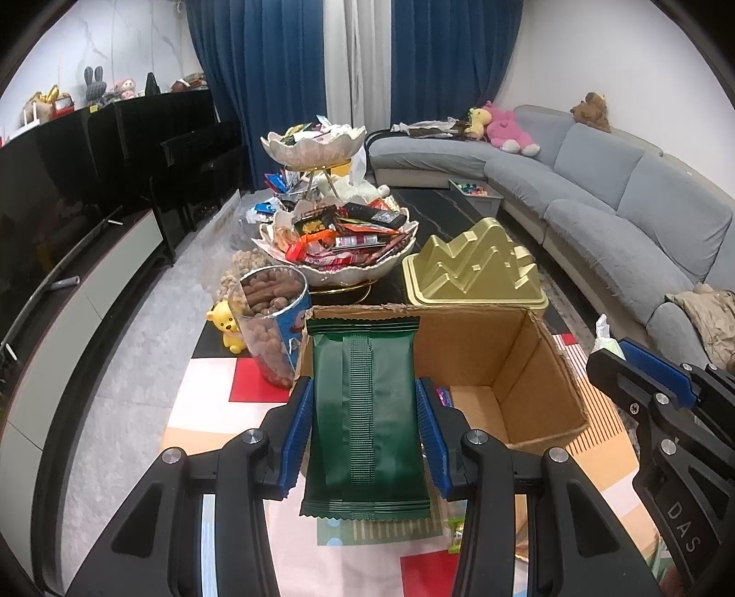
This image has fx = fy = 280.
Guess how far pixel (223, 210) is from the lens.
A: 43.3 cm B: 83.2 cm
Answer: A
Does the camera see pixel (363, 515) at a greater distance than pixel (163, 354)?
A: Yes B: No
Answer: B
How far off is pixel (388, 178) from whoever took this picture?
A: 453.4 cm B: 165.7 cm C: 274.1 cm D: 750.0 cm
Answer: B
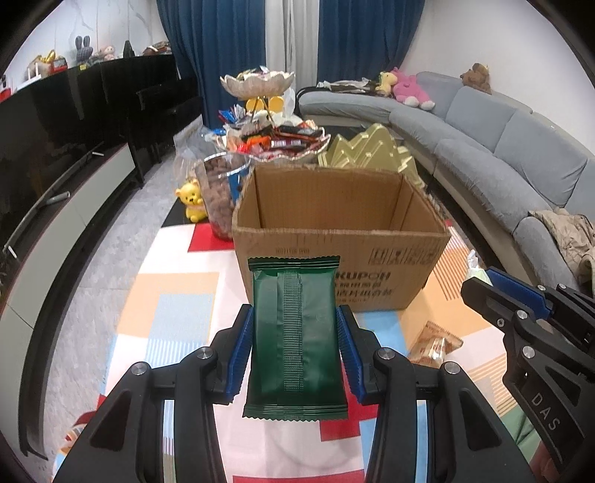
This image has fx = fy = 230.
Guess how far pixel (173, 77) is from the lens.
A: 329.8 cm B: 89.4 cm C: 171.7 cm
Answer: C
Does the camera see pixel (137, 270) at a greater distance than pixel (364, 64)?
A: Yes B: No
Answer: B
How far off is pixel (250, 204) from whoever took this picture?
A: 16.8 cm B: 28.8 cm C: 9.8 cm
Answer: B
